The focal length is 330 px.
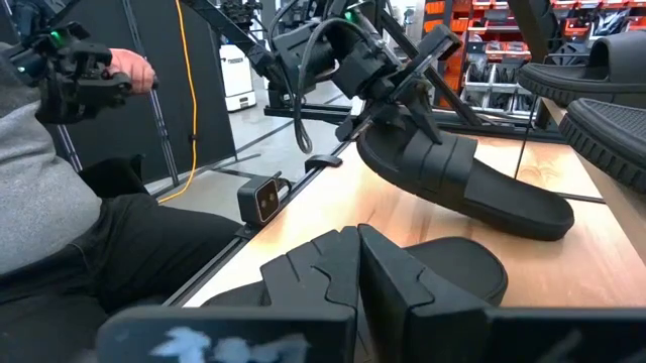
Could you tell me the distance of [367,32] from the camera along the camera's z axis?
1.159ft

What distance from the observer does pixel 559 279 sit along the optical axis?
297mm

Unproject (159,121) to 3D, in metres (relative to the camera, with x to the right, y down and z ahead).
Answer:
(-0.931, -0.341, 1.834)

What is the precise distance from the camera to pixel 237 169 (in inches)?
85.43

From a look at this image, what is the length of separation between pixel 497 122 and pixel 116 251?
692mm

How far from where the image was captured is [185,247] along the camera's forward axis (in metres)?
0.509

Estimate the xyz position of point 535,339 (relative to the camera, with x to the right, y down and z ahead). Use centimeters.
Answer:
(2.3, 1.7, 3.5)

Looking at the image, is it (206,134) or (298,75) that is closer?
(298,75)

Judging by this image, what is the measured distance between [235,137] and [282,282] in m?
2.630

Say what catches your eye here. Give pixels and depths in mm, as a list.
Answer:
- tilted slide (464,182): 335 mm

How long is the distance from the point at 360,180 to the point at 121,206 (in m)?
0.370

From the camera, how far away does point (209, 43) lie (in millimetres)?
1987

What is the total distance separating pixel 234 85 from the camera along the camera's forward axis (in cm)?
306.1

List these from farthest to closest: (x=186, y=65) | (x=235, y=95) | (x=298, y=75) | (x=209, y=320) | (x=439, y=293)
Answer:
(x=235, y=95), (x=186, y=65), (x=298, y=75), (x=439, y=293), (x=209, y=320)

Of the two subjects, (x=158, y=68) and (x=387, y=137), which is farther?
(x=158, y=68)

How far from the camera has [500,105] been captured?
1.869m

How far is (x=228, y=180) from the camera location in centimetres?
201.8

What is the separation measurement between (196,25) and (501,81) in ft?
5.829
